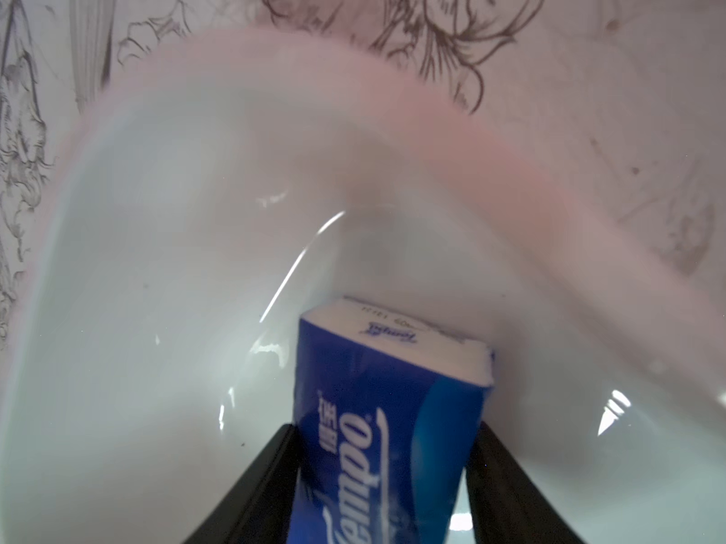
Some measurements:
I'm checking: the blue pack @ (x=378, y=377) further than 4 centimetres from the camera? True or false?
true
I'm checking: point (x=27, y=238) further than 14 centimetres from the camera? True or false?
true
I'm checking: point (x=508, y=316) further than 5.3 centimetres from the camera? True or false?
true
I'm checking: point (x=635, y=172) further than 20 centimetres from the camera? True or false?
false
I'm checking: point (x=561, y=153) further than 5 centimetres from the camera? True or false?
true
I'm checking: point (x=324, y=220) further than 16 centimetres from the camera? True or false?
false
